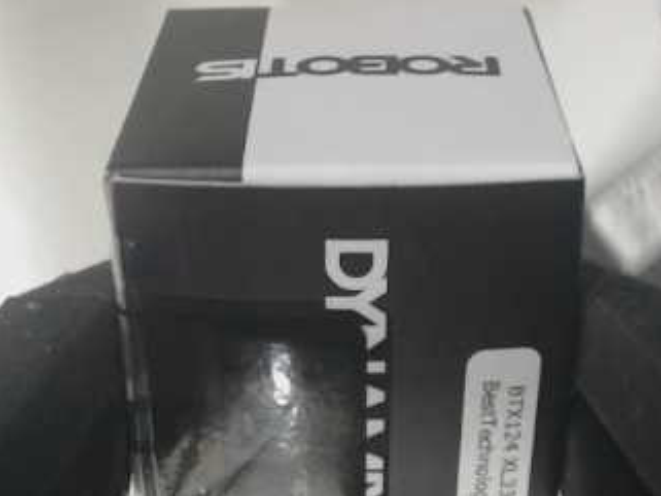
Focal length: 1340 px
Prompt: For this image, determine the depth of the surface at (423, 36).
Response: The depth is 15.4 cm.

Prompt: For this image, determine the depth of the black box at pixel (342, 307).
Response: The depth is 13.0 cm.

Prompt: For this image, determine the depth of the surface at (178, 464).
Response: The depth is 14.0 cm.

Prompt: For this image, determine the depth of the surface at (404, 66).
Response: The depth is 14.6 cm.

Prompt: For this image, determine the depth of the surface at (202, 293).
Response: The depth is 13.0 cm.

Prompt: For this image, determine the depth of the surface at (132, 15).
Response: The depth is 24.4 cm.

